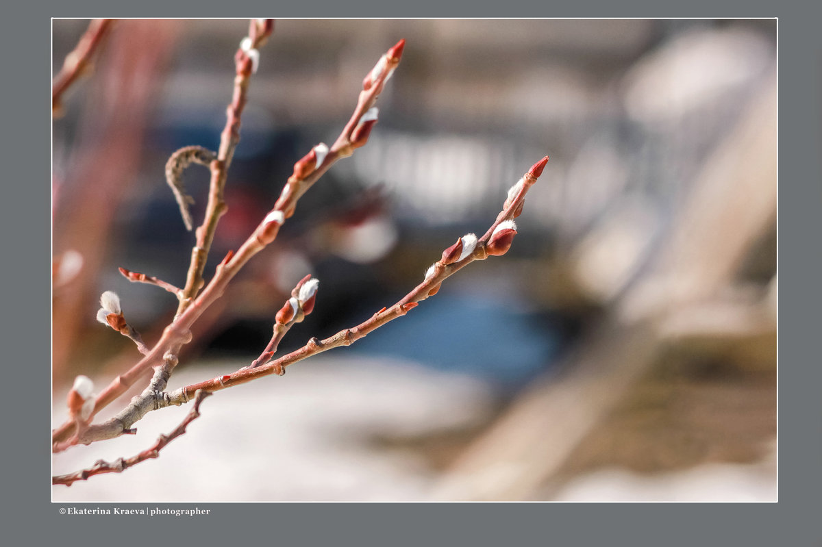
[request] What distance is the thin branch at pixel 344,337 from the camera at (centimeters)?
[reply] approximately 29.4 cm
